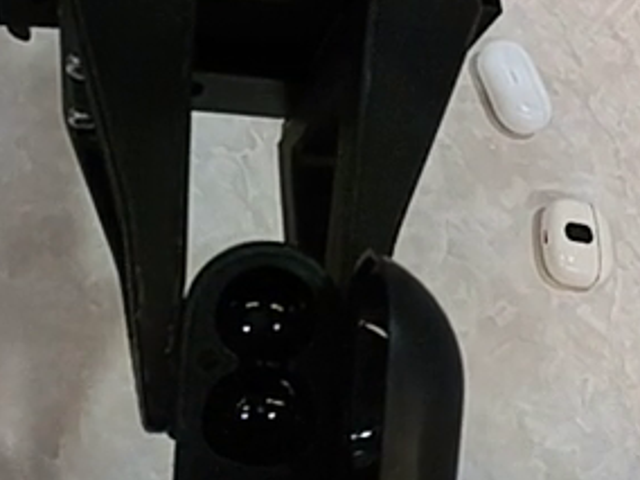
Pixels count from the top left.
Estimate how far from the lens the spot at pixel (368, 129) is.
Answer:
about 4.7 in
Estimate how far from the lens the spot at pixel (352, 429) is.
Answer:
about 3.9 in
Estimate how far from the lens the spot at pixel (73, 194) is.
Answer:
about 14.8 in
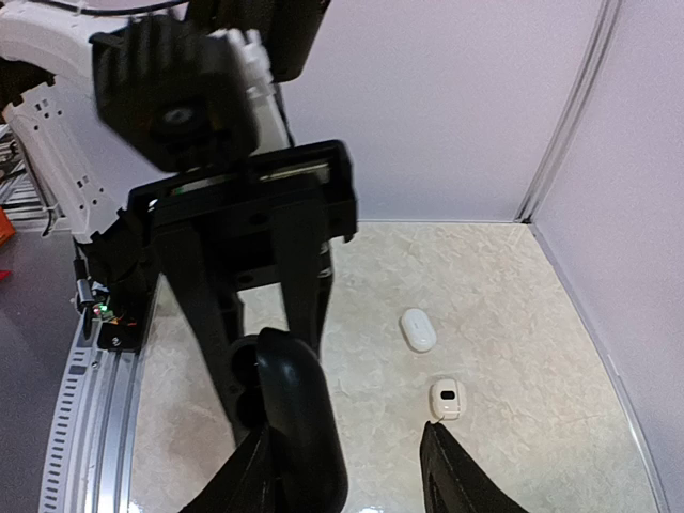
Estimate how far from the lens the spot at pixel (404, 418) is.
Answer:
about 16.4 in
Estimate how far from the lens the spot at pixel (446, 383) is.
Answer:
about 17.0 in
Estimate how far from the lens the spot at pixel (70, 60) is.
Answer:
about 7.7 in
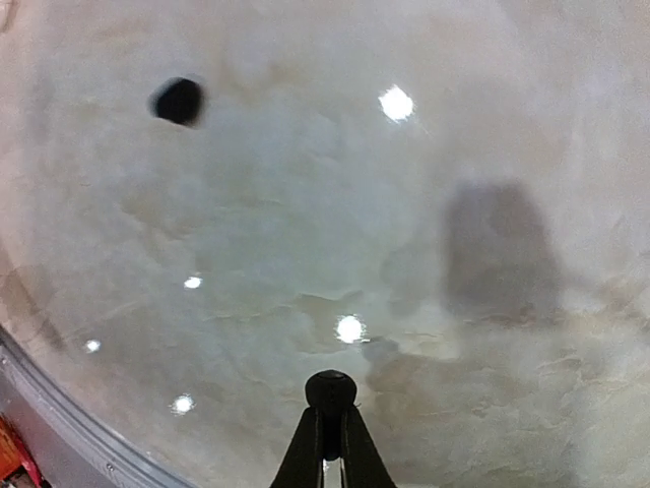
Estimate how far from the lens the spot at pixel (197, 125) is.
Answer:
about 5.9 in
Estimate how far from the lens the spot at pixel (48, 316) is.
Answer:
about 9.8 in
Estimate how far from the lens the spot at pixel (139, 474) is.
Answer:
about 10.1 in
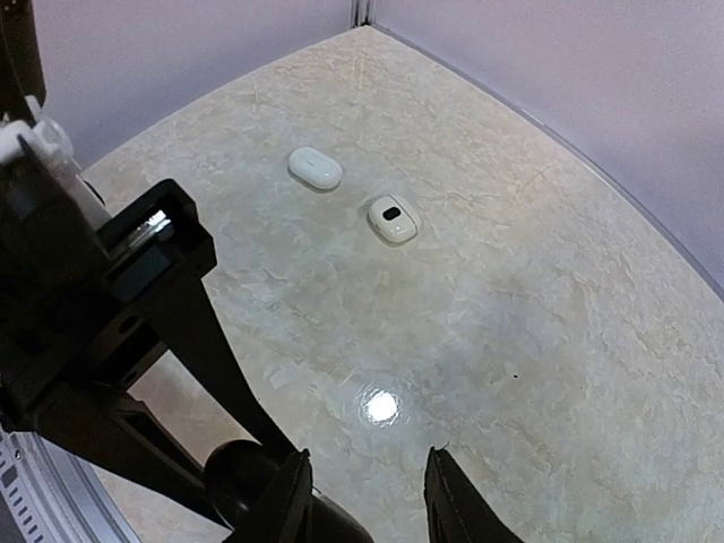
Estimate how far from the lens the spot at pixel (557, 353) is.
Answer:
about 14.0 in
Estimate how far from the lens the spot at pixel (238, 272) is.
Answer:
about 14.6 in
Estimate how far from the lens the spot at pixel (169, 153) is.
Answer:
about 17.3 in
